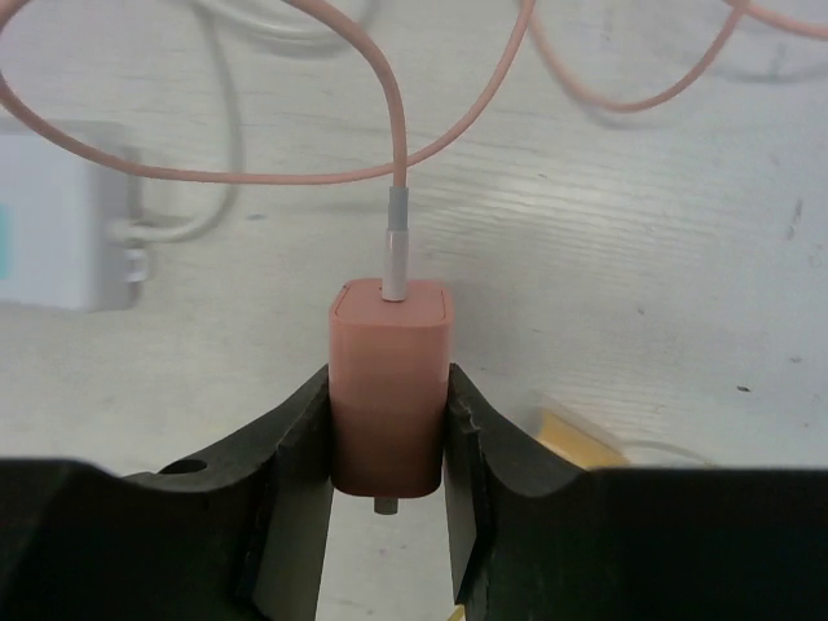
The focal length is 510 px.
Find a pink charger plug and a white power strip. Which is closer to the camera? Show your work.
Pink charger plug: pixel (390, 346), depth: about 10.4 cm
White power strip: pixel (61, 201), depth: about 21.8 cm
Depths: 10.4 < 21.8
Answer: pink charger plug
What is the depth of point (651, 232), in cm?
20.4
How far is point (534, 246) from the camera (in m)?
0.213
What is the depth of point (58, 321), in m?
0.264
